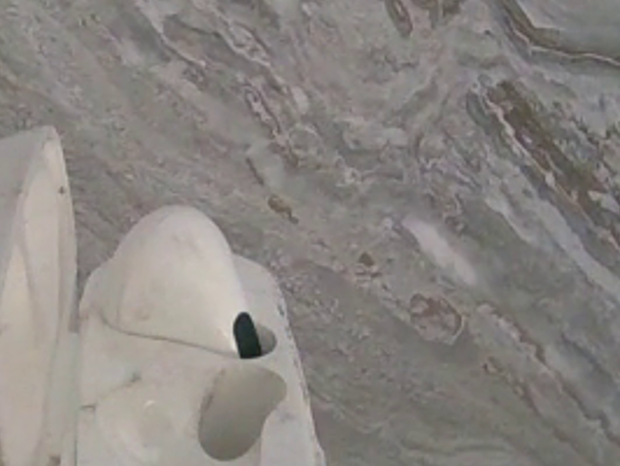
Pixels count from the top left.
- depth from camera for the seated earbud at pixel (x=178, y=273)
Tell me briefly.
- In camera coordinates, the seated earbud at pixel (x=178, y=273) has a depth of 82 millimetres.
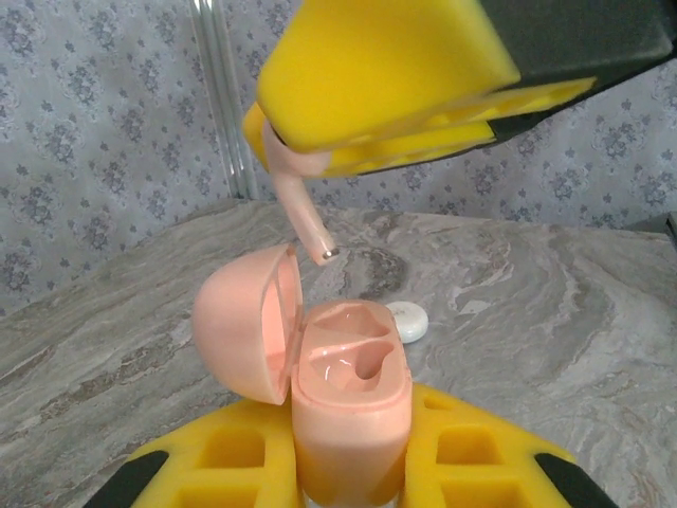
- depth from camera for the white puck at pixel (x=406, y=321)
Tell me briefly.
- In camera coordinates, the white puck at pixel (x=406, y=321) has a depth of 376 millimetres.
